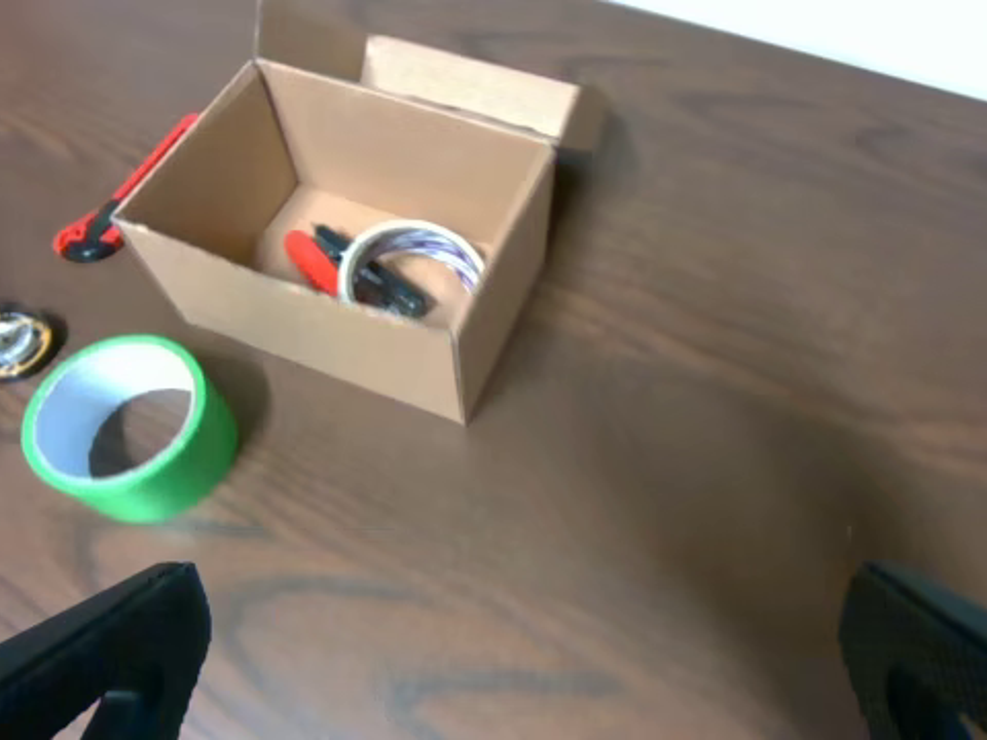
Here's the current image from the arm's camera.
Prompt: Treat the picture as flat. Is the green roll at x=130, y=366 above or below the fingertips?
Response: In the picture, the green roll at x=130, y=366 is above the fingertips.

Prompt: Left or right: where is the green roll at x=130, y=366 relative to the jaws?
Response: For alignment with the green roll, the direction of travel is left.

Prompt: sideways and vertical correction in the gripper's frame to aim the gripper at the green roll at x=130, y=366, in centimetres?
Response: To line the gripper up with the green roll at x=130, y=366 in its own frame, it should move 21.8 cm left and 8.1 cm down.

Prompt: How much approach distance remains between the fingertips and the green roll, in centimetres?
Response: Counting only the direction the gripper points, the green roll is ahead of the jaw tips by 26.1 cm.

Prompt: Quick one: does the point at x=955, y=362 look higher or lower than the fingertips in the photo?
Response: In the photo, the point at x=955, y=362 appears higher than the fingertips.

